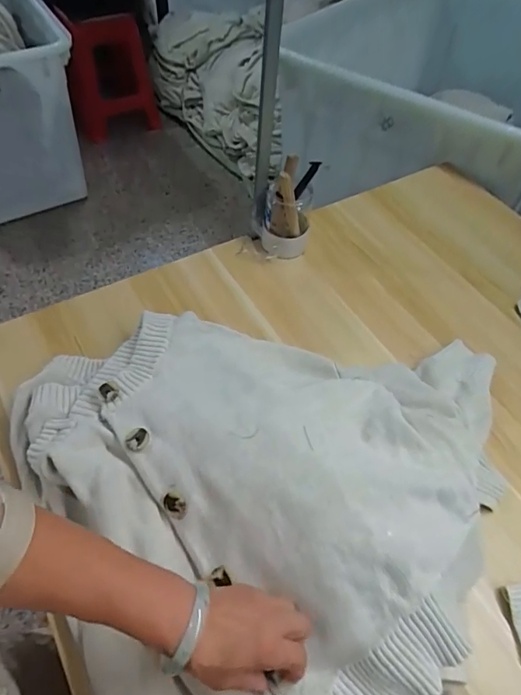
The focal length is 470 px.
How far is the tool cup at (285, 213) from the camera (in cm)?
80.0
